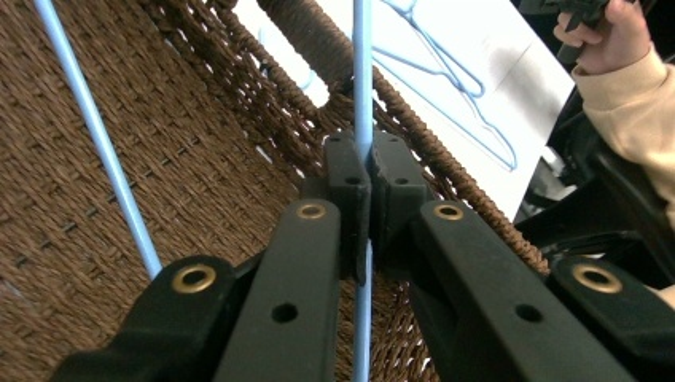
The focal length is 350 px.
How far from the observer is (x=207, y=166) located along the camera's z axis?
0.23 meters

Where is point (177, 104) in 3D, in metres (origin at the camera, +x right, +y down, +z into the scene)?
(-0.106, -0.058, 0.230)

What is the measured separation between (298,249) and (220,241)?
0.535ft

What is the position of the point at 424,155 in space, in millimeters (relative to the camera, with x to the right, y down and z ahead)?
(47, -19, 183)

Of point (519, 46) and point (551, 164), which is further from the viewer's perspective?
point (551, 164)

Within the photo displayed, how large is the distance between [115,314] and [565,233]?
2.094 ft

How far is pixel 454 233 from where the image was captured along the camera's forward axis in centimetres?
7.2

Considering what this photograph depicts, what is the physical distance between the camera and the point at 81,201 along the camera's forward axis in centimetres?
18.6

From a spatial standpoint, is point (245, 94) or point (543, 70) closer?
point (245, 94)

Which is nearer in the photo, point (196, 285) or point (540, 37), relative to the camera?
point (196, 285)

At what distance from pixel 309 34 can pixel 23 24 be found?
16.8cm

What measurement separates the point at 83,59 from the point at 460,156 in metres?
0.33

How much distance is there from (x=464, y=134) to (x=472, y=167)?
0.04 meters

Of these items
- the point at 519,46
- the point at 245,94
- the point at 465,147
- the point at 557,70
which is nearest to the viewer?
the point at 245,94

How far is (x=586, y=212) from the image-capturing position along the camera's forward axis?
0.53 m

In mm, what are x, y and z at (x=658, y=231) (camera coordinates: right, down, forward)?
(423, 54, 449)

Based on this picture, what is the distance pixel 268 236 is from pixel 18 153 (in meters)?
0.14

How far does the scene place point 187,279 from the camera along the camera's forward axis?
0.06 meters

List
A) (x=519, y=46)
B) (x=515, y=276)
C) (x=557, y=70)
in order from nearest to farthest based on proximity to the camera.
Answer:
(x=515, y=276) → (x=519, y=46) → (x=557, y=70)

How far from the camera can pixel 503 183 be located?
1.297 feet

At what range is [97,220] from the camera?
0.614 feet

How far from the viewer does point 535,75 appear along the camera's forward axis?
527 mm

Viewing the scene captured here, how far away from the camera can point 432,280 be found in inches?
3.19
